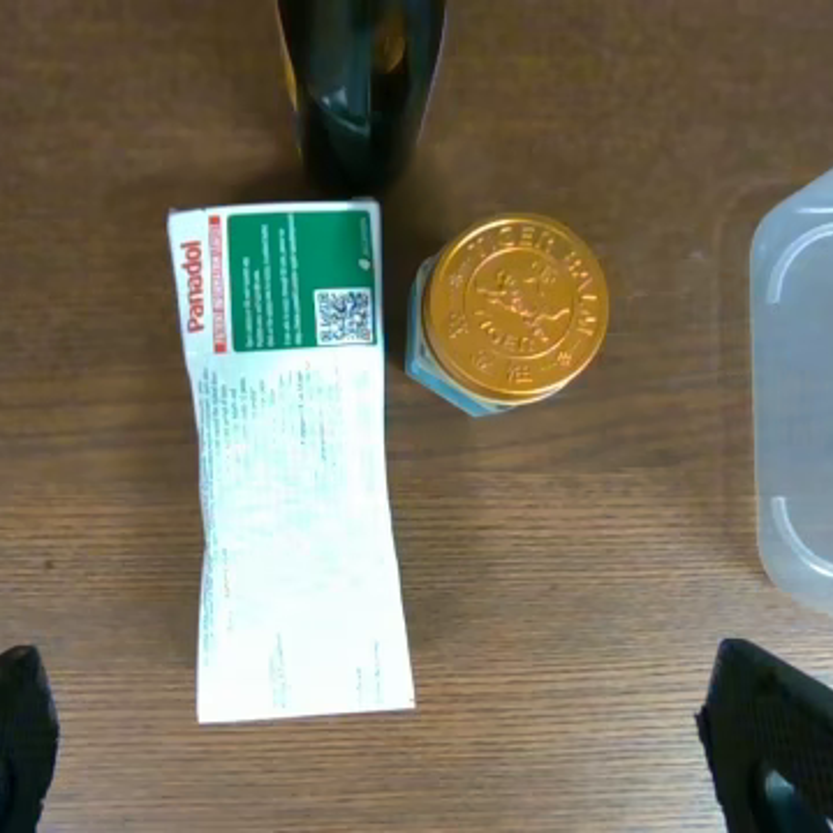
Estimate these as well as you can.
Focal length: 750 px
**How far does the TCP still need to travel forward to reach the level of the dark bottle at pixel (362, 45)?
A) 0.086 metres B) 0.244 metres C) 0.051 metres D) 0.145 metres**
A)

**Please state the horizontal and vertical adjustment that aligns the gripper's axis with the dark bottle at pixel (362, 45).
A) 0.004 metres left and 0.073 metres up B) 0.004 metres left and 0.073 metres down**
A)

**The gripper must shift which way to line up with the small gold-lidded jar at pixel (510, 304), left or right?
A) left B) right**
B)

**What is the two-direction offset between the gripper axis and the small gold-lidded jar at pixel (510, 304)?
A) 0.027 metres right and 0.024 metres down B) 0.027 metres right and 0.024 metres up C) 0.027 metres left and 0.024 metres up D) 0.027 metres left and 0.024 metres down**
B)

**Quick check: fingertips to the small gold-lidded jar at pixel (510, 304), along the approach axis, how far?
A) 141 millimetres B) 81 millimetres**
B)

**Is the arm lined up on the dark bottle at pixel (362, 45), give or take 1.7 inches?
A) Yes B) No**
B)

